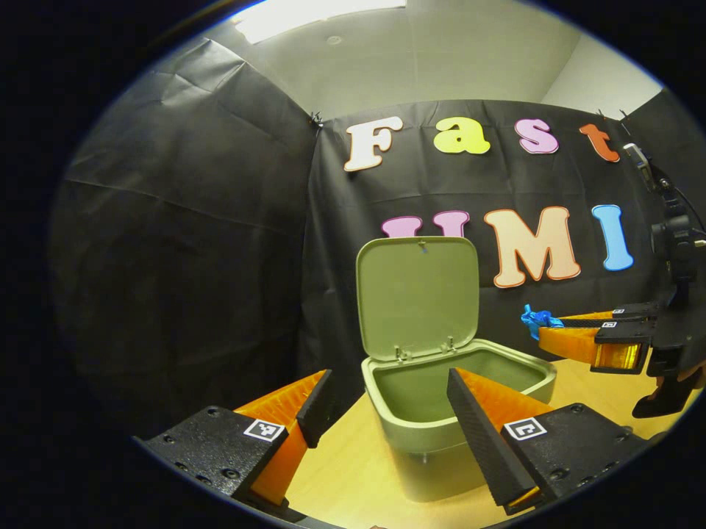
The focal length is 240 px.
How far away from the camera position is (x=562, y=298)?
0.55m

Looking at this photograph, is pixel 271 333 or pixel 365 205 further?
pixel 365 205

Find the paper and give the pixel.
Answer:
[537,320]

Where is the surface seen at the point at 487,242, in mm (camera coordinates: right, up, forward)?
(445, 88, 681)

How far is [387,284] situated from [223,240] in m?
0.46

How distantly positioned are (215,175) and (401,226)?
637mm

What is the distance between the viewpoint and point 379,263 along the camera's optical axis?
1.060 feet

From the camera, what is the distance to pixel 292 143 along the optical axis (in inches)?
32.04

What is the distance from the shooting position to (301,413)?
89 millimetres

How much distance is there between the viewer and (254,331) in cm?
61.8

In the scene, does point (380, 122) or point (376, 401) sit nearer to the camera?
point (376, 401)

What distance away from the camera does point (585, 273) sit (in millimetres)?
503

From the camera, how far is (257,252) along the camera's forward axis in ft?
2.17

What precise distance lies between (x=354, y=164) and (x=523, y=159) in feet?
2.29

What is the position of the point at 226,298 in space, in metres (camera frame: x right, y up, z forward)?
(-0.334, -0.097, 0.535)

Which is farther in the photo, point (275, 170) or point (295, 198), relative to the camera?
point (295, 198)

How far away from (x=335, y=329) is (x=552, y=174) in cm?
112.0

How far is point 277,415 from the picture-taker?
0.08m
